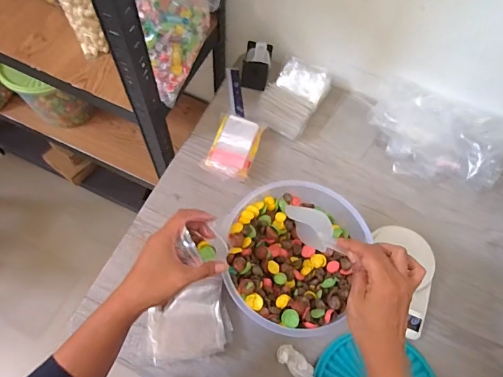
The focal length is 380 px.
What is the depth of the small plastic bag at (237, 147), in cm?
75.4
